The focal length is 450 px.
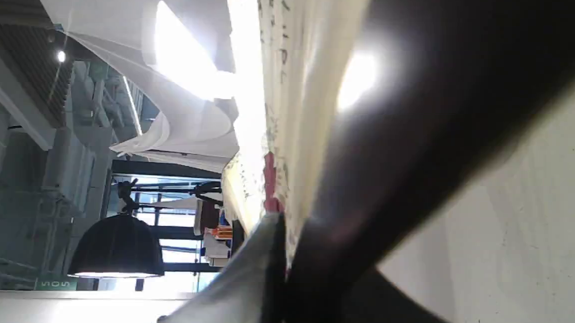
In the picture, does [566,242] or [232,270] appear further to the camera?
[566,242]

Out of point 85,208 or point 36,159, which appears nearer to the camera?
point 36,159

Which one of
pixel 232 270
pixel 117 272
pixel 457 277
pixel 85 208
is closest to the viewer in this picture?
pixel 232 270

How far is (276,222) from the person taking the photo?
4.28 inches

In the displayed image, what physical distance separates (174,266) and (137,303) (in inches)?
18.53

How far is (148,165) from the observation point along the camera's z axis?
17.956 feet

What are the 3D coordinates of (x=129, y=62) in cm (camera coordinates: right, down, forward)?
(-69.6, -43.8, 202.4)

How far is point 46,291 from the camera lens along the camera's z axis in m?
4.460

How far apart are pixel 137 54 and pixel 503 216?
1821 mm

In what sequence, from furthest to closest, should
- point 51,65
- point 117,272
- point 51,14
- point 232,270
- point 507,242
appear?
point 51,65, point 117,272, point 51,14, point 507,242, point 232,270

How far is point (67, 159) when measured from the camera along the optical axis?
5548 mm

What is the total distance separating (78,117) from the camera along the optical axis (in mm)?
6106

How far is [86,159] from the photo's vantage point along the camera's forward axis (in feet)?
19.765

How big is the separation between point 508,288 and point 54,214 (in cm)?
576.0

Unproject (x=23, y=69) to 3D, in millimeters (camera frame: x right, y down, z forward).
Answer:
(-2458, -866, 4313)

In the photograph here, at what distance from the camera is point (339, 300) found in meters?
0.076

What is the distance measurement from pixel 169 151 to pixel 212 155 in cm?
30.1

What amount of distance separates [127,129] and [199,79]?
662.3 centimetres

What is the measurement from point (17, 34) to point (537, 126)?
4290 millimetres

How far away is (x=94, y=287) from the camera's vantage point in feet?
15.833

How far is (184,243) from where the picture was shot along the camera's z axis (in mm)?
4679

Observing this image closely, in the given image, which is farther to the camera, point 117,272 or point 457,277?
point 117,272

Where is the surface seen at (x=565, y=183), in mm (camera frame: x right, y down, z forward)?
(252, 20, 410)
